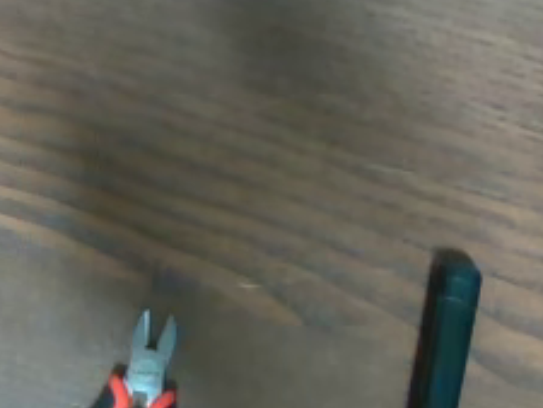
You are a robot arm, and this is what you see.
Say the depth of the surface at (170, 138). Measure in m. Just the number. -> 0.308
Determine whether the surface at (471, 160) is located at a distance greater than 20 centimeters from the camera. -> yes
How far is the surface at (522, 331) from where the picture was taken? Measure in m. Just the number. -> 0.312
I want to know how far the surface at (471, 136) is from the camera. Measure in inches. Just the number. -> 13.0
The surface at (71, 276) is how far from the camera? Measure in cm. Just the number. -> 28.6
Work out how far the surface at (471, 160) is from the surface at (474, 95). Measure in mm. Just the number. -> 29
